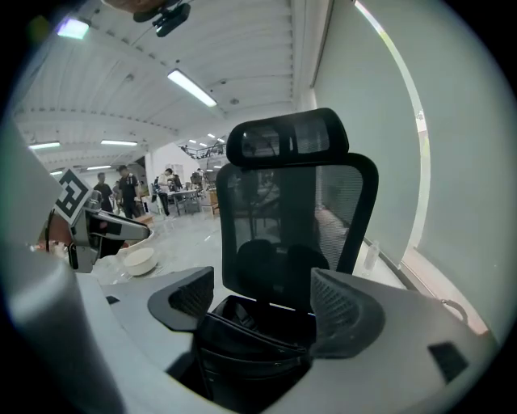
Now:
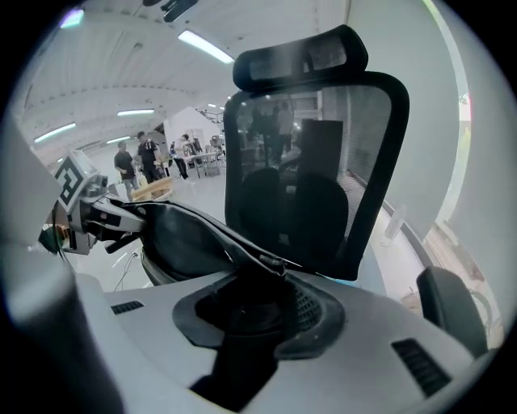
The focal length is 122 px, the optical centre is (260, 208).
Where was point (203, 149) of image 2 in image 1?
[184, 186]
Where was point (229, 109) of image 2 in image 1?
[221, 179]
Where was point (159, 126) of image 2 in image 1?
[140, 159]
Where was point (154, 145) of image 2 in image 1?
[136, 180]
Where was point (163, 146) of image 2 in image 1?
[143, 180]
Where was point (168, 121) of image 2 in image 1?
[149, 155]
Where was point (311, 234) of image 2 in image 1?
[300, 288]
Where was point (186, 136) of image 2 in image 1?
[170, 170]
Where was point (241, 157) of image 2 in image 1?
[236, 226]
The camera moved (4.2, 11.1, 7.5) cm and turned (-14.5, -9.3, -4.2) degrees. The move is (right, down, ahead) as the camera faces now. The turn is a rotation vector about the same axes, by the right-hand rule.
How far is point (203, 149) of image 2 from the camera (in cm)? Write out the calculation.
In image 1: (184, 186)
Lens distortion: too large to triangulate
Estimated depth ≈ 435.6 cm
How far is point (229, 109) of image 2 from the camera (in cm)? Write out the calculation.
In image 1: (221, 179)
Lens distortion: too large to triangulate
Estimated depth ≈ 35.0 cm
